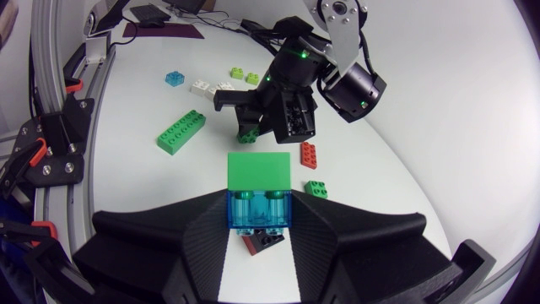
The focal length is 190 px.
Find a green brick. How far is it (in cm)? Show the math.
Location: (260, 171)
Opposite edges: (227, 171), (290, 171)
Apparent size = 290 - 227 = 63 px
Physical size ≈ 3.2 cm
Depth = focal length × physical size / apparent size = 190 × 3.2 / 63 = 9.7 cm
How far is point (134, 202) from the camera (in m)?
0.193
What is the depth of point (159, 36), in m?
0.574
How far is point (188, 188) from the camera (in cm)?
24.2
